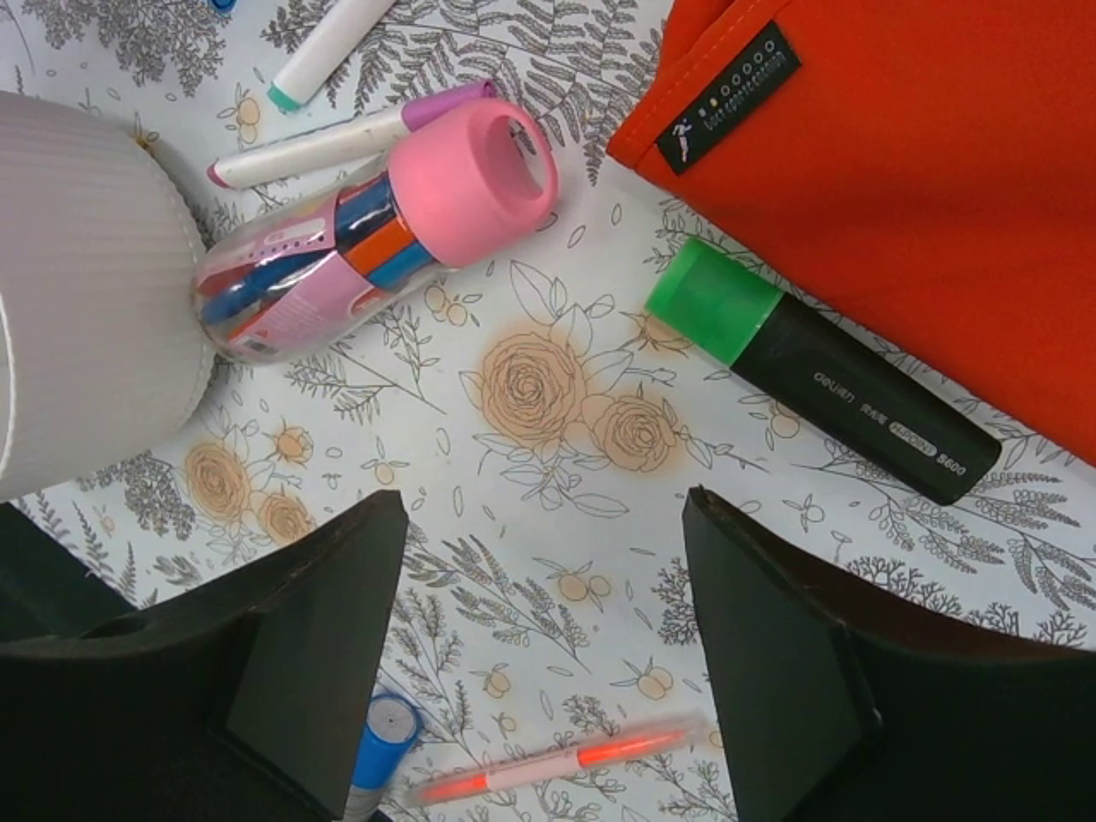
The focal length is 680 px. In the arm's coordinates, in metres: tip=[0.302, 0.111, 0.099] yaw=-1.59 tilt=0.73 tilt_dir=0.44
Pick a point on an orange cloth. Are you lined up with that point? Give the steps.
Orange cloth: at (911, 178)
Going straight down, the gripper lands at: (641, 419)
Offset right in the picture ≈ 0.071 m
Offset up in the picture ≈ 0.070 m
Picture right, in the arm's axes = (cos(yaw), sin(yaw)) = (cos(-1.59), sin(-1.59)) = (-0.019, -1.000)
Picture up, in the arm's axes = (-sin(yaw), cos(yaw)) = (1.000, -0.019)
Move = offset right * picture right + offset up * picture up = 0.071 * (-0.019, -1.000) + 0.070 * (1.000, -0.019) = (0.069, -0.072) m
New position = tip + move = (0.302, 0.111) + (0.069, -0.072) = (0.371, 0.039) m
Length of the move = sqrt(0.069^2 + (-0.072)^2) = 0.100 m
Lined up (within 0.02 m)? 0.100 >= 0.02, so no
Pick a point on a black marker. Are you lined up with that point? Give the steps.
Black marker: at (785, 350)
Going straight down, the gripper lands at: (641, 419)
Offset right in the picture ≈ 0.045 m
Offset up in the picture ≈ 0.028 m
Picture right, in the arm's axes = (cos(yaw), sin(yaw)) = (cos(-1.59), sin(-1.59)) = (-0.019, -1.000)
Picture up, in the arm's axes = (-sin(yaw), cos(yaw)) = (1.000, -0.019)
Move = offset right * picture right + offset up * picture up = 0.045 * (-0.019, -1.000) + 0.028 * (1.000, -0.019) = (0.027, -0.046) m
New position = tip + move = (0.302, 0.111) + (0.027, -0.046) = (0.329, 0.065) m
Length of the move = sqrt(0.027^2 + (-0.046)^2) = 0.053 m
Lined up (within 0.02 m)? 0.053 >= 0.02, so no
